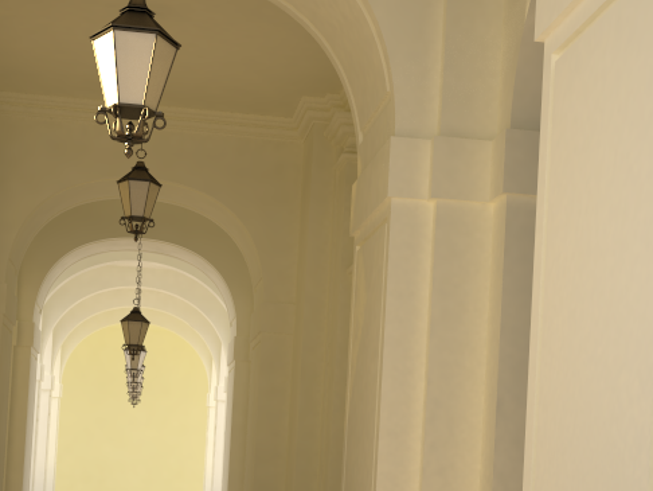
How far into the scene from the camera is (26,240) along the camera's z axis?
17294 mm

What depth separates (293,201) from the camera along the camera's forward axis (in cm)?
1708

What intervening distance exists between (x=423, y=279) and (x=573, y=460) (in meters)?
3.90

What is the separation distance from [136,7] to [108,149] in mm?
10311

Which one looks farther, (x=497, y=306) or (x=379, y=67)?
(x=379, y=67)

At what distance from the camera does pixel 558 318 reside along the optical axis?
4.83m

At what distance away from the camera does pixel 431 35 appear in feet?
28.4

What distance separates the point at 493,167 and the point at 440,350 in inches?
51.5

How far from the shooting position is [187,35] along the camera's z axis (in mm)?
14138

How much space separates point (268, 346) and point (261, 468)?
1.73 meters

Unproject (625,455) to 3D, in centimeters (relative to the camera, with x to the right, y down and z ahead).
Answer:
(103, 72, 402)

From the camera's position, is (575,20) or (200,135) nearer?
(575,20)

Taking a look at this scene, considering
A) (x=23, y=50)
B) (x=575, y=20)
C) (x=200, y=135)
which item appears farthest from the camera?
(x=200, y=135)

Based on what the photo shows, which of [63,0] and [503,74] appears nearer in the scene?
[503,74]

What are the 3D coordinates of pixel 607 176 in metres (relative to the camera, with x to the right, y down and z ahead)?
(1.04, -0.24, 4.48)

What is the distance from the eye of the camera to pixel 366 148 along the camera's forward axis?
9.54m

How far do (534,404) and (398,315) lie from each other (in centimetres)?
329

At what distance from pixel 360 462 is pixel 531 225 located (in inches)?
83.7

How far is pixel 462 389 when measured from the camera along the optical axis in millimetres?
8143

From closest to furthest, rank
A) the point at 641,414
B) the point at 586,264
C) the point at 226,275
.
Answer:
1. the point at 641,414
2. the point at 586,264
3. the point at 226,275

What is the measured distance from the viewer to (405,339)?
8245mm

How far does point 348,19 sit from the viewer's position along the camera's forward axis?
9156 mm

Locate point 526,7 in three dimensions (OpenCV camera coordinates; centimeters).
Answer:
(130, -153, 815)
